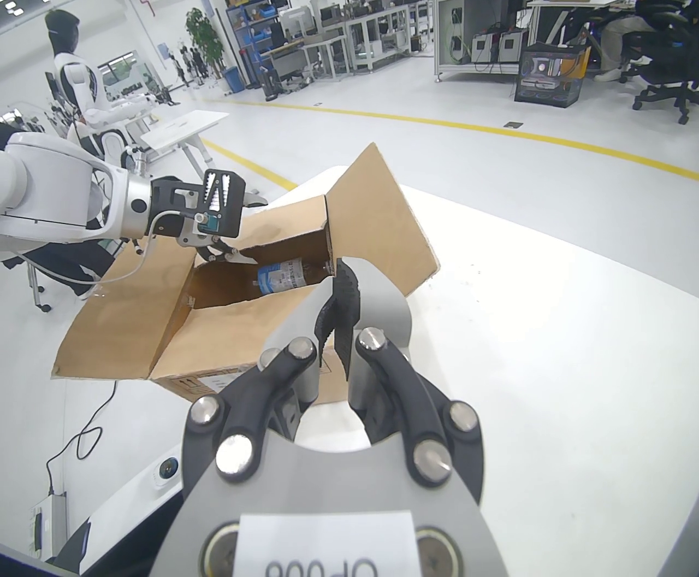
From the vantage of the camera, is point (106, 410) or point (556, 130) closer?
point (106, 410)

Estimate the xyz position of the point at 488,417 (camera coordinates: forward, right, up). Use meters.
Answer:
(0.319, 0.190, -0.176)

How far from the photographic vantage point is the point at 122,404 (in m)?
1.145

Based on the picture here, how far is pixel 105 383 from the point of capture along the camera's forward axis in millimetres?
1247

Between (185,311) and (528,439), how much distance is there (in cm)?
47.0

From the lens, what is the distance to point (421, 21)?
166.61 inches

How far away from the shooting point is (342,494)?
0.164 feet

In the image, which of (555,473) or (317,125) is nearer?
(555,473)

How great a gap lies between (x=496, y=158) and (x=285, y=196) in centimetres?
169.4

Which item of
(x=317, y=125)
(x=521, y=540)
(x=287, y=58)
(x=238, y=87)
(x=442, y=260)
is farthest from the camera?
(x=238, y=87)

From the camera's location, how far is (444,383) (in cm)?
36.0

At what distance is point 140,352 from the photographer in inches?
12.07

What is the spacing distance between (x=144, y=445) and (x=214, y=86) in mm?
7290

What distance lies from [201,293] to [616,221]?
5.933 ft

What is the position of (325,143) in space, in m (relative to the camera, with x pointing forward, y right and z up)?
(2.700, -0.153, 1.409)

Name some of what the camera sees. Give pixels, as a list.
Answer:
- box (377, 219)

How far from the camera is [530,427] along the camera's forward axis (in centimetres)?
29.9

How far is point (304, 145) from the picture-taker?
9.269 feet
